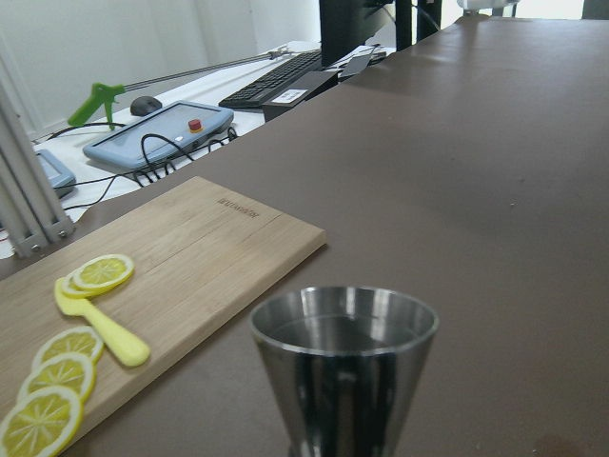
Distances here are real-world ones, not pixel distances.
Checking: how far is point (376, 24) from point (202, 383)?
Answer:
About 1.007 m, straight-line.
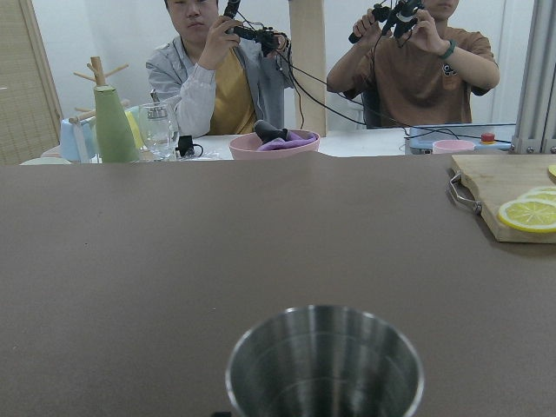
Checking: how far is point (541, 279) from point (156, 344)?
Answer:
About 0.299 m, straight-line.
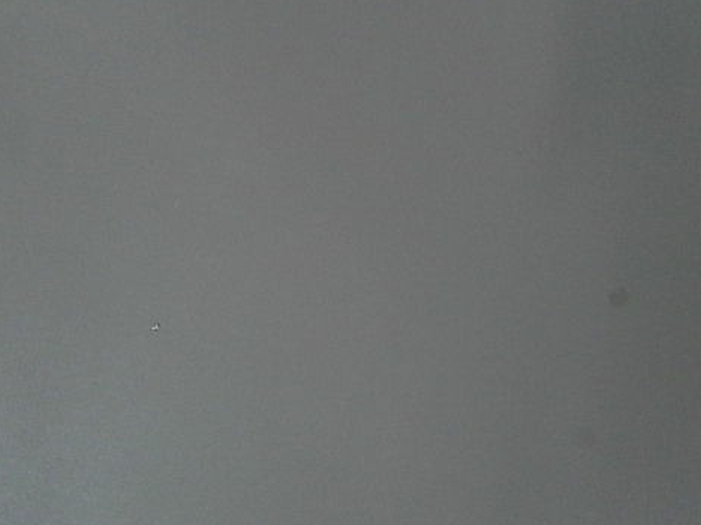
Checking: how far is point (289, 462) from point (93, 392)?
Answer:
About 0.109 m, straight-line.
